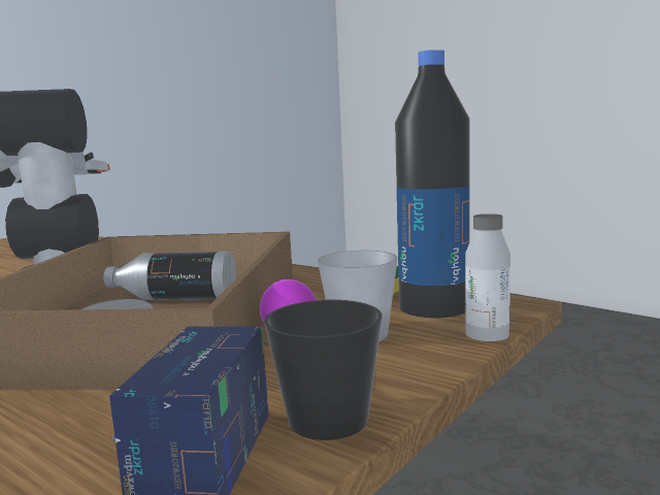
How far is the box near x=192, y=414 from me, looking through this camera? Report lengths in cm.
33.5

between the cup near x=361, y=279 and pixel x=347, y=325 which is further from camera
cup near x=361, y=279

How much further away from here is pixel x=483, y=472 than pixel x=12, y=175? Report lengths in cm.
86.3

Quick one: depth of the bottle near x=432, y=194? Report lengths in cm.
65.6

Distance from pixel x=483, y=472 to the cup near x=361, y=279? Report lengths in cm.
150.1

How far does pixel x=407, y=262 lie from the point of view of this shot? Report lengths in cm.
69.0

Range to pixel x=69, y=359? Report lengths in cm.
52.8

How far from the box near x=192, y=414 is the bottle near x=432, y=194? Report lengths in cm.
41.0

